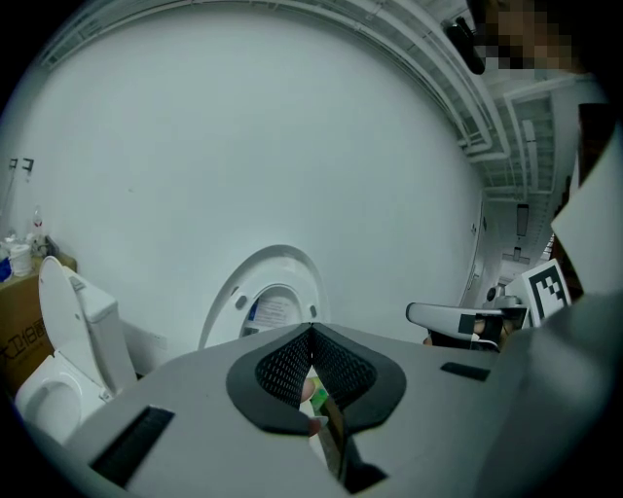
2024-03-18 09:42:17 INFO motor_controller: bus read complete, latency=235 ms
Q: Depth to pixel x=269, y=156, please.
A: 48 centimeters
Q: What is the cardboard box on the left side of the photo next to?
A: A white toilet
Q: I'd like the distance from the camera to the raised seat seen at x=225, y=298.
A: 39 centimeters
Q: Pixel x=274, y=146 or pixel x=379, y=222: which one is nearer the camera?
A: Pixel x=274, y=146
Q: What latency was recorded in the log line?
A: The recorded latency was 235 ms.
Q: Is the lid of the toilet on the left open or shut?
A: The lid of the toilet on the left is open.
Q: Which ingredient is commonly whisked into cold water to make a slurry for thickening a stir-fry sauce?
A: Cornstarch
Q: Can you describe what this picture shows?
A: A wide-angle view past a gripper with black mesh-patterned fingers shows a plain white wall, a white toilet beside a cardboard box on the left, another upright toilet seat in the middle, and pipes along the ceiling.
